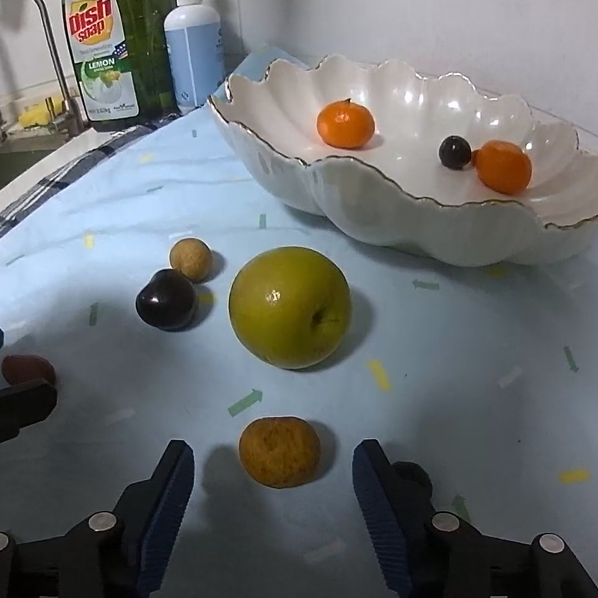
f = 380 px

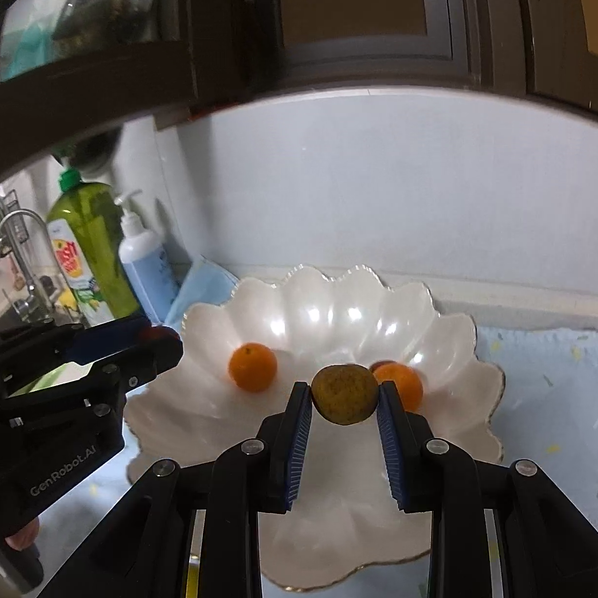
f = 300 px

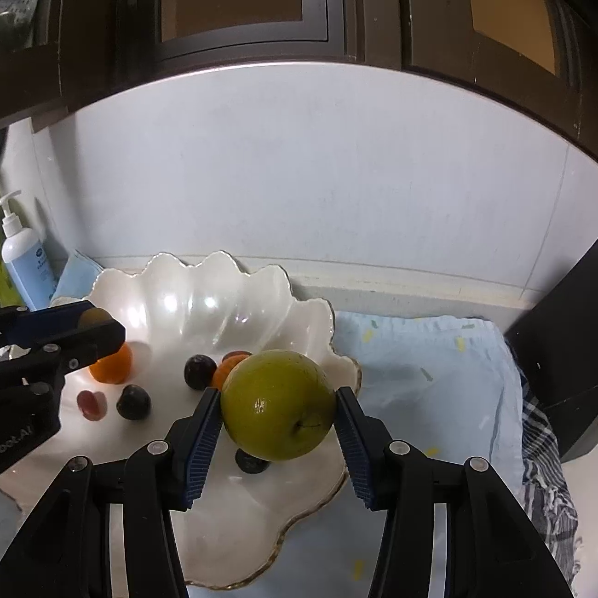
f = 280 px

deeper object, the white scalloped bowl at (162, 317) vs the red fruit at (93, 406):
the white scalloped bowl
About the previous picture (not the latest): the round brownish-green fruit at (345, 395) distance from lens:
108 millimetres
